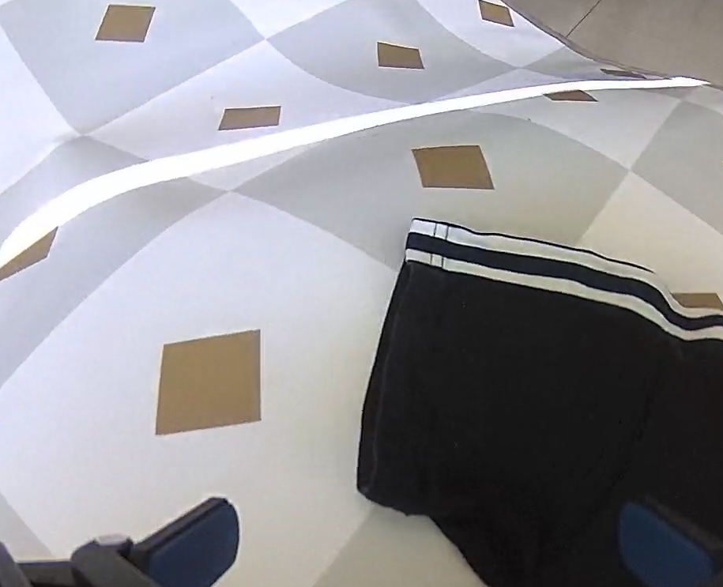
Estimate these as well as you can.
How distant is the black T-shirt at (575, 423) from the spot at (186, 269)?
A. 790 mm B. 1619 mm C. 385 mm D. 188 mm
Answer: D
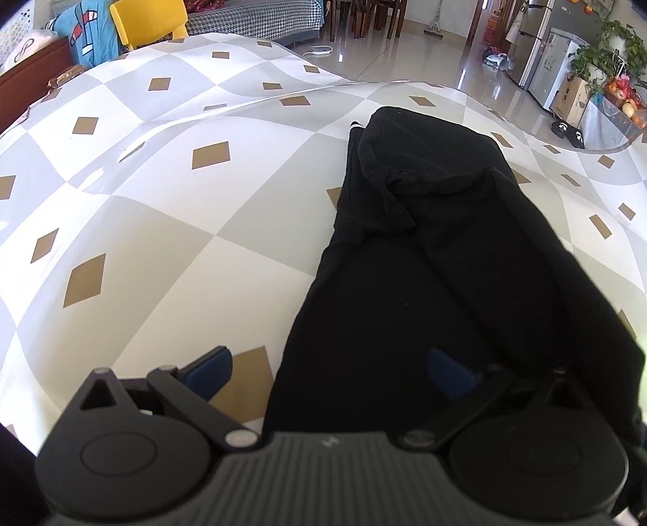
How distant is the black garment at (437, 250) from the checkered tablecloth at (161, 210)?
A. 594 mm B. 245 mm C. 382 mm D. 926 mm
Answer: B
